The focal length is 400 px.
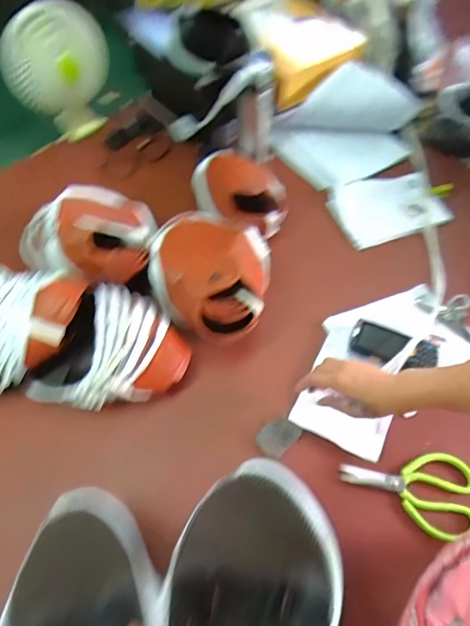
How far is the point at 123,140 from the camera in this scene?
3.332 ft

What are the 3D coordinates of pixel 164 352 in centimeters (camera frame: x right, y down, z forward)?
(-11.6, 6.5, 66.5)

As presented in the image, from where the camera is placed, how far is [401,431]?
65.0cm

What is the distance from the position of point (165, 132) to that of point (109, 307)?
2.138ft

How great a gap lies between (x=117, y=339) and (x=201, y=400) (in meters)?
0.184

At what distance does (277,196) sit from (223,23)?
383 millimetres

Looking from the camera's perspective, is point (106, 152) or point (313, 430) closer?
point (313, 430)

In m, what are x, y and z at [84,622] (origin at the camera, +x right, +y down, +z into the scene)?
(-0.184, 0.377, 0.491)

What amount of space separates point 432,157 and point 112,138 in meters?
0.821

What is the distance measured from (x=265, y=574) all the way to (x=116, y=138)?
3.203 feet

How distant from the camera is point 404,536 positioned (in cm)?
57.3

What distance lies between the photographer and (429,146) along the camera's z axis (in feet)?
3.337

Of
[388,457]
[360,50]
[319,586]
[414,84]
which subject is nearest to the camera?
[319,586]

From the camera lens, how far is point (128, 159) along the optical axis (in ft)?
3.405

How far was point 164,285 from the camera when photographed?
0.700 metres

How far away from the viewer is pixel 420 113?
1.073 meters

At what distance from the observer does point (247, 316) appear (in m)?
0.676

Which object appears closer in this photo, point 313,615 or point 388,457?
point 313,615

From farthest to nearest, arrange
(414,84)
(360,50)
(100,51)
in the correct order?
(360,50) → (414,84) → (100,51)

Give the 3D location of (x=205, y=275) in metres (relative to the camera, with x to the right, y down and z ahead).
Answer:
(-0.049, -0.062, 0.673)

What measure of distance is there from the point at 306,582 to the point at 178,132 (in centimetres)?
100.8

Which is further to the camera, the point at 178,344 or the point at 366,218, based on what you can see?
the point at 366,218

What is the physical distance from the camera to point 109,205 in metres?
0.831
